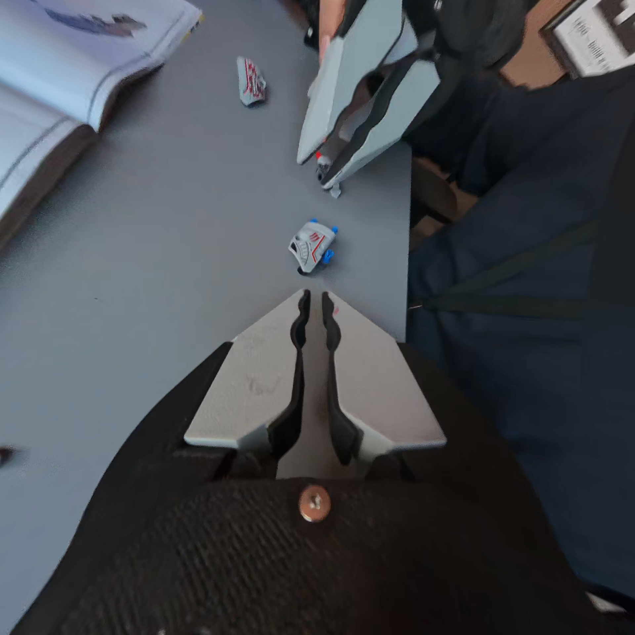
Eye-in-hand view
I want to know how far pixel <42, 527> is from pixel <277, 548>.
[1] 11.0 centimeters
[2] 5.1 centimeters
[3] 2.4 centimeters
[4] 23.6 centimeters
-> [1] 11.0 centimeters
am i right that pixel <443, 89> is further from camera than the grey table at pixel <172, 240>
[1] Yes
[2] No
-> [1] Yes
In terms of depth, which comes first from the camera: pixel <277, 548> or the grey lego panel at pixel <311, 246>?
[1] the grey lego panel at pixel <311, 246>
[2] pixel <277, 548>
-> [2] pixel <277, 548>
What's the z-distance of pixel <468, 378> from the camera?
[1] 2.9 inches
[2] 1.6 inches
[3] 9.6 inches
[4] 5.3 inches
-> [3] 9.6 inches
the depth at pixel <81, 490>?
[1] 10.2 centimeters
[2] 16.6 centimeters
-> [1] 10.2 centimeters
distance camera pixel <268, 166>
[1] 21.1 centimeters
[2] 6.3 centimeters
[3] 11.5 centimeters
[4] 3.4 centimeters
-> [1] 21.1 centimeters
